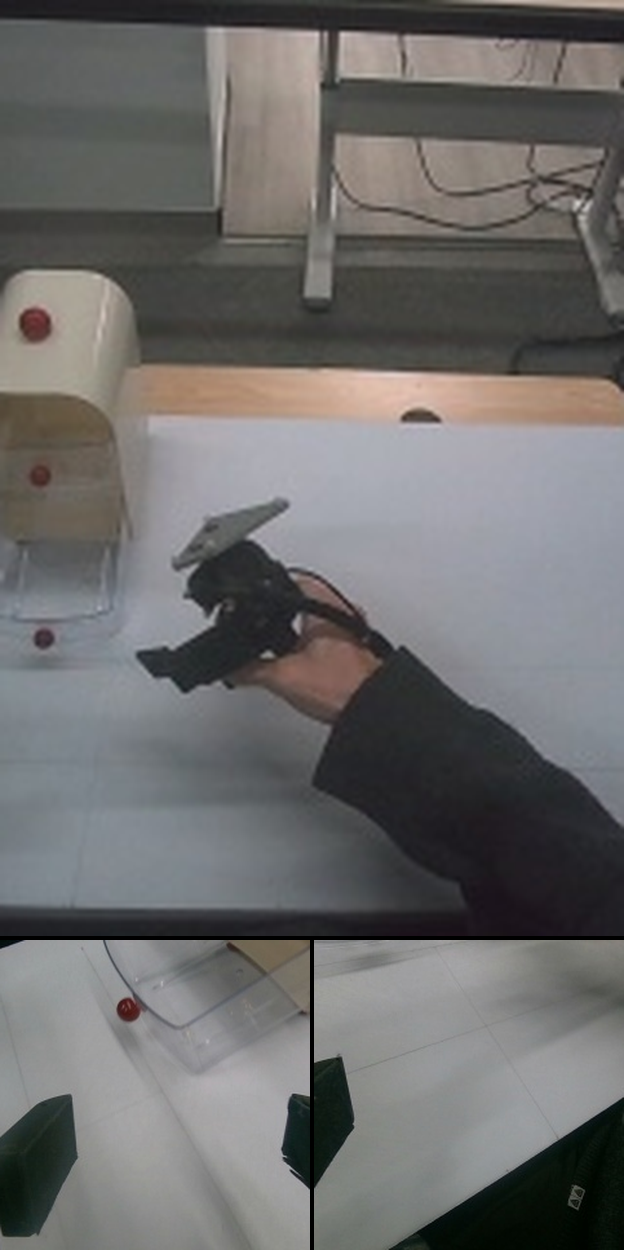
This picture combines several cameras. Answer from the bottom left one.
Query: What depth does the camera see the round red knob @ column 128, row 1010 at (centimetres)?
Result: 19.8
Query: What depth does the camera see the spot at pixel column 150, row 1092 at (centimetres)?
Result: 20.1
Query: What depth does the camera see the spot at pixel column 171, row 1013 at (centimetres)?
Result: 23.4
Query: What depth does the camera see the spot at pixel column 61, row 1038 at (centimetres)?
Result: 23.5
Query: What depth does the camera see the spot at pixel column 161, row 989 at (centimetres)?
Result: 24.7
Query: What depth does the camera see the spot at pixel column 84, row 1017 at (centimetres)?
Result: 24.5
